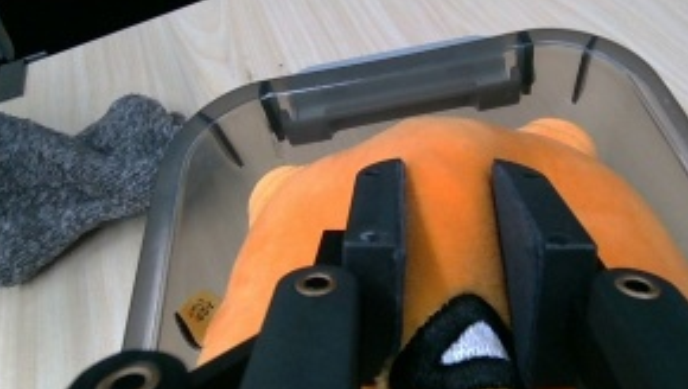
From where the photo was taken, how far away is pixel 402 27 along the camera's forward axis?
1.255 ft

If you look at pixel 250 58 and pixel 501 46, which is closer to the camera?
pixel 501 46

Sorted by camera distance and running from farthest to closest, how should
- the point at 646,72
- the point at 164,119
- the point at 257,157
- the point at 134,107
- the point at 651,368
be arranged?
the point at 134,107 > the point at 164,119 > the point at 257,157 > the point at 646,72 > the point at 651,368

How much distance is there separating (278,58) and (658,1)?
0.284m

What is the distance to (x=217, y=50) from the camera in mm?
408

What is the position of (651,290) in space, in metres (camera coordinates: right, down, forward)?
(0.039, 0.012, 0.063)

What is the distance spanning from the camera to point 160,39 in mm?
431

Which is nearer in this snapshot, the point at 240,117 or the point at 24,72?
the point at 240,117

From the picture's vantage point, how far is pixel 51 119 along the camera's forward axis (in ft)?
1.312

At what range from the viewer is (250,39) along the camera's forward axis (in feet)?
1.341

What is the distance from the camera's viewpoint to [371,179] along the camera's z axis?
0.300 ft

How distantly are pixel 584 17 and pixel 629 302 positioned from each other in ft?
1.161

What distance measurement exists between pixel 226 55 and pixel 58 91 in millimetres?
134

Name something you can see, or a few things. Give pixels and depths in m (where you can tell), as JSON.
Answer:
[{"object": "toy", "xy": [449, 224]}, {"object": "bin", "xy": [653, 138], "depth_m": 0.149}, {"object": "sock", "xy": [24, 183], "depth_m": 0.302}]

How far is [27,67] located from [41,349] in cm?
25.6

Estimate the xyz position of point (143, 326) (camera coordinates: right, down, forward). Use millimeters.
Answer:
(-52, 34, 142)

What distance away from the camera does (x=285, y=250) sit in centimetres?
9.6

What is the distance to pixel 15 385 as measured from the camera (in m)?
0.288
